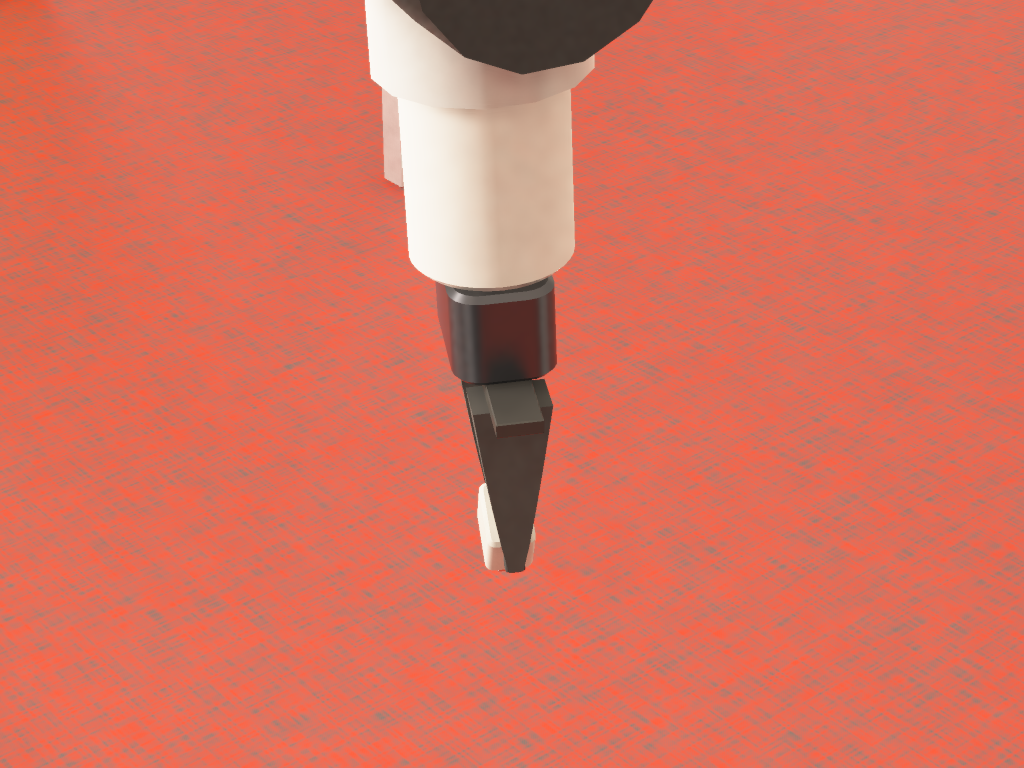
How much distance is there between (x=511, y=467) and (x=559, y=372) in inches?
77.79

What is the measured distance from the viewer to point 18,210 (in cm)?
319.9

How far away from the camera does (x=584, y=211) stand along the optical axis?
10.505ft

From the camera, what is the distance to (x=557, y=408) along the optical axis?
271.2 cm

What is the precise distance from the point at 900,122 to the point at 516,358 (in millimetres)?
2798

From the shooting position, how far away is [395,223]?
3.165 metres

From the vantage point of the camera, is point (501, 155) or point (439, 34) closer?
point (439, 34)

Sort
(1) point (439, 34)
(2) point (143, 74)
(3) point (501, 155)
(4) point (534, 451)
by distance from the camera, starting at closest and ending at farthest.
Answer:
(1) point (439, 34) → (3) point (501, 155) → (4) point (534, 451) → (2) point (143, 74)

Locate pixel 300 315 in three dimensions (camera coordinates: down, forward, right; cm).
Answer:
(-9.3, 292.1, -28.6)

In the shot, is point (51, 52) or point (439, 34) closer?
point (439, 34)

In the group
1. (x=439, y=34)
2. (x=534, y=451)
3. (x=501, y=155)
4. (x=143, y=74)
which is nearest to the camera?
(x=439, y=34)

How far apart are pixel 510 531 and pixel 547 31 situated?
216 mm

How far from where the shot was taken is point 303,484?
8.397 ft

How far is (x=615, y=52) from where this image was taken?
3748mm

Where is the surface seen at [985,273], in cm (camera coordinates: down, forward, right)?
(-15.5, 303.4, 66.5)

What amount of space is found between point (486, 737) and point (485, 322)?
1426 mm

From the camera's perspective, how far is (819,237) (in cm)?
313.0

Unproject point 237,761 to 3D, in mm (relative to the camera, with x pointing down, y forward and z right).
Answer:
(372, 2127, -270)

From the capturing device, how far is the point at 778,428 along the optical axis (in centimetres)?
267.2

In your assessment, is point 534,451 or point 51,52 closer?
point 534,451

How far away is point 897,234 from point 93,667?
1.427 meters

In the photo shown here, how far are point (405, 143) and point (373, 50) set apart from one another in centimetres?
3.8

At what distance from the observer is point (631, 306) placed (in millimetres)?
2946
